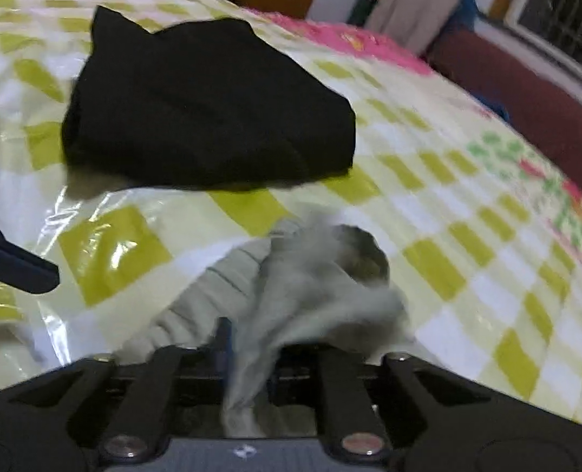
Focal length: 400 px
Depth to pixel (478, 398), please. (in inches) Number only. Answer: 2.8
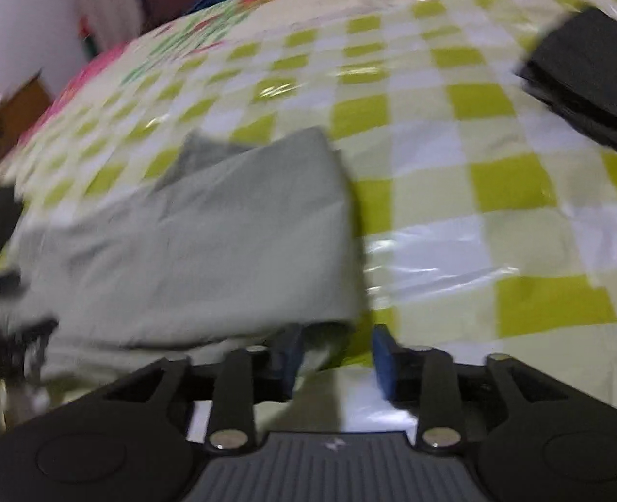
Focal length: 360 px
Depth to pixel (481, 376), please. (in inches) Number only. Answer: 3.1
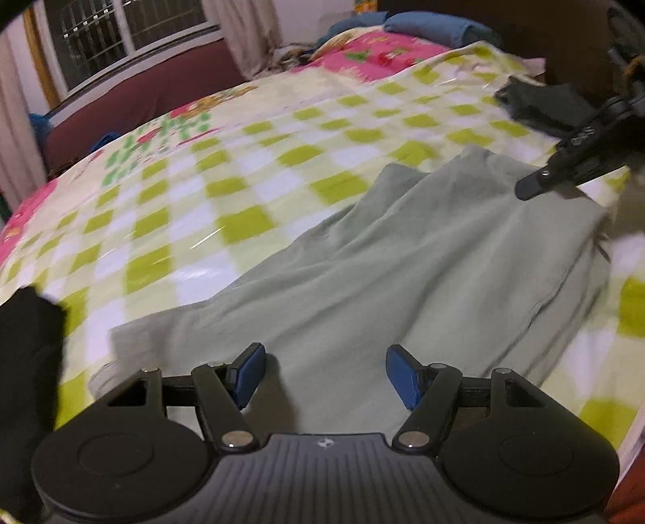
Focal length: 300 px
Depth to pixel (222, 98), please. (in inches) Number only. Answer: 34.0
